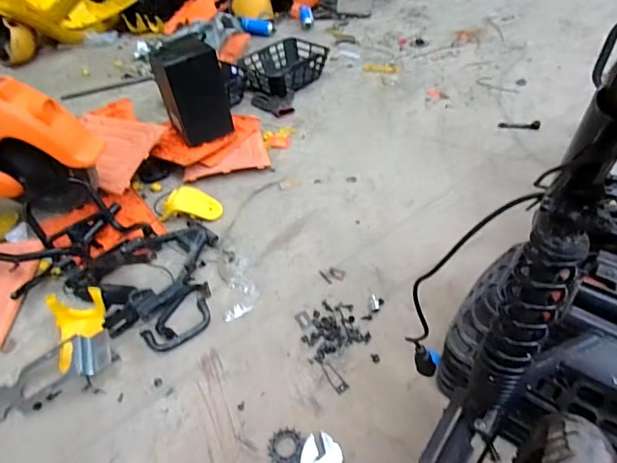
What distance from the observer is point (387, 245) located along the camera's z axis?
1.049 m

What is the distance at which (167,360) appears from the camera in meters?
0.862

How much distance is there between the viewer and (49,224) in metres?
1.115

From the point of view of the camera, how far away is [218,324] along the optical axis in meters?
0.911

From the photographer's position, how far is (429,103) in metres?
1.514

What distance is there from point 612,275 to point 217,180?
100.0cm

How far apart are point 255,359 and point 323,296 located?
205mm

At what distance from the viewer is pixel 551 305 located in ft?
1.182

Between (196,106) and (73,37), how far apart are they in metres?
1.327

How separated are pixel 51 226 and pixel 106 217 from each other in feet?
0.504

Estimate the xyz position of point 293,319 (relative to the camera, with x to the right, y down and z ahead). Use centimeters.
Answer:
(-3.3, 19.2, 91.2)

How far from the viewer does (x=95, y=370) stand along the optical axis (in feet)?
2.709

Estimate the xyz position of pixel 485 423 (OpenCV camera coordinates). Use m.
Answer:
(0.205, 0.222, 0.486)

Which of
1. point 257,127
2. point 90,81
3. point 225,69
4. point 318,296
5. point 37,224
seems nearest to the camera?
point 318,296

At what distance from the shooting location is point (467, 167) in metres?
1.250

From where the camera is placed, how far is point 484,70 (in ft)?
5.416

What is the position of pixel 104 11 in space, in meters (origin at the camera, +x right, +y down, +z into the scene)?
(-1.035, -1.119, 2.130)

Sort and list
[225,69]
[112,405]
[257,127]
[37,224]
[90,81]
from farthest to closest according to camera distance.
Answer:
[90,81] → [225,69] → [257,127] → [37,224] → [112,405]

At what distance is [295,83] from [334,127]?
315 millimetres

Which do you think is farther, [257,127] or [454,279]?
[257,127]

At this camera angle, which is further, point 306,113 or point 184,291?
point 306,113

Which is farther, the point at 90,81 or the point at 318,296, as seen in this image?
the point at 90,81

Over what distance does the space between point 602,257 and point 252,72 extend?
136.2 cm
